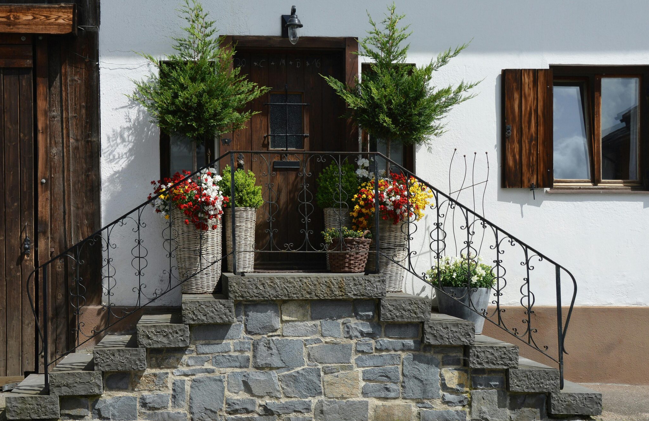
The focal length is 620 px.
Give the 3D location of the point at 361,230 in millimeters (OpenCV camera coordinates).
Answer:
(301, 163, 5074)

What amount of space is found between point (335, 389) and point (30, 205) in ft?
9.77

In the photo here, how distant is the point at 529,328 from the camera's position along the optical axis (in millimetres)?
4875

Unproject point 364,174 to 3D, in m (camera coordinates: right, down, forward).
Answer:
(0.34, -0.30, 5.31)

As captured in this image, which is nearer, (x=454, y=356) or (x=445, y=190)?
(x=454, y=356)

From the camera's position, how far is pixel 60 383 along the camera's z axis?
428 cm

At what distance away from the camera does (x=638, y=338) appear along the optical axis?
570cm

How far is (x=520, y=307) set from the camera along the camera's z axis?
18.6 feet

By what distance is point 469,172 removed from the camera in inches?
226

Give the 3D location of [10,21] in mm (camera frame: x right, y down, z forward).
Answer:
(-2620, -1579, 5160)

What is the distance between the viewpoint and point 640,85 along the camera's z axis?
19.8 ft

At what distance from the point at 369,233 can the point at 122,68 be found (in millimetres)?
2585

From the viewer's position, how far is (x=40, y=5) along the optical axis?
523cm

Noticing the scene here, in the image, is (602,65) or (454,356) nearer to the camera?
(454,356)

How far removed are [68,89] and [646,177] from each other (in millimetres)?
5323

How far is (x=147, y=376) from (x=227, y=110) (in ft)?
7.08

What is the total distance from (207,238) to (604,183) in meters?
3.75

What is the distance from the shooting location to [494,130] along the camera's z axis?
19.0 feet

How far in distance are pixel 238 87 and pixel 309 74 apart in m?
0.85

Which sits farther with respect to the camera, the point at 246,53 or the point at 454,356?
the point at 246,53

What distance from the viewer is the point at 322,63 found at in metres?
5.78
